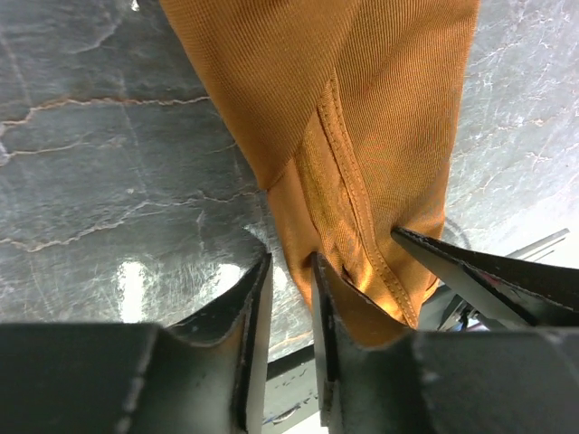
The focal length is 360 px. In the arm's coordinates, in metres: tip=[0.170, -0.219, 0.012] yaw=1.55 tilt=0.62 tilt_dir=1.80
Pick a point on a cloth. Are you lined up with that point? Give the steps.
Cloth: at (335, 94)
Where the gripper would land if lowered straight down: (288, 260)
Error right in the image ≈ 0.023 m
Error up in the image ≈ 0.064 m
Image right, in the arm's axes = (cos(yaw), sin(yaw)) = (cos(1.55), sin(1.55)) = (0.021, 1.000)
Image up, in the arm's axes = (-sin(yaw), cos(yaw)) = (-1.000, 0.021)
Move = error right × image right + error up × image up = 0.023 × (0.021, 1.000) + 0.064 × (-1.000, 0.021) = (-0.064, 0.024) m
New position = tip + move = (0.170, -0.219) + (-0.064, 0.024) = (0.106, -0.195) m
Distance to move = √((-0.064)² + 0.024²) = 0.068 m
Lined up (within 0.02 m)? 0.068 ≥ 0.02, so no
